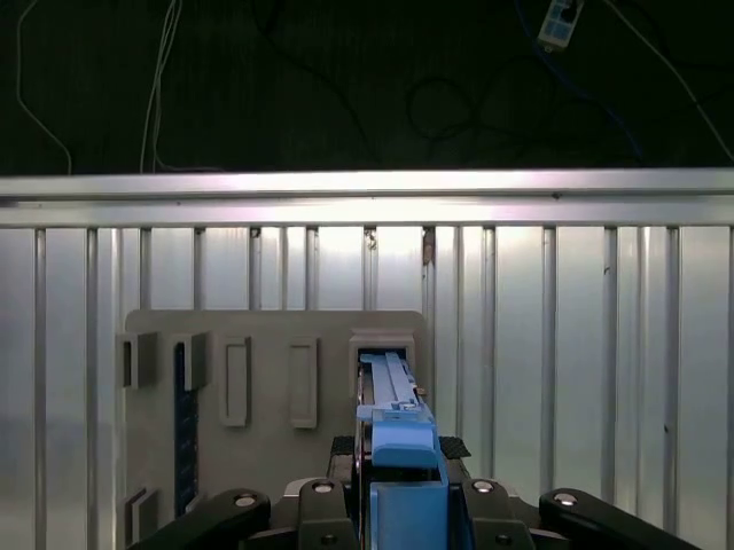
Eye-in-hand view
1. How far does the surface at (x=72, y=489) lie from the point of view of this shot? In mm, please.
Roughly 324 millimetres
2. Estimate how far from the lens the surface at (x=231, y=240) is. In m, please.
Roughly 0.317 metres
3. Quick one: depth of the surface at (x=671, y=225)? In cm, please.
Roughly 29.6 centimetres
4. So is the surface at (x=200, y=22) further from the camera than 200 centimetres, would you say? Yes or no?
No
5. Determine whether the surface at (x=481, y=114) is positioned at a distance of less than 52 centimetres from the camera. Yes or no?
No
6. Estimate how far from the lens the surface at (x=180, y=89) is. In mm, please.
Roughly 1178 millimetres
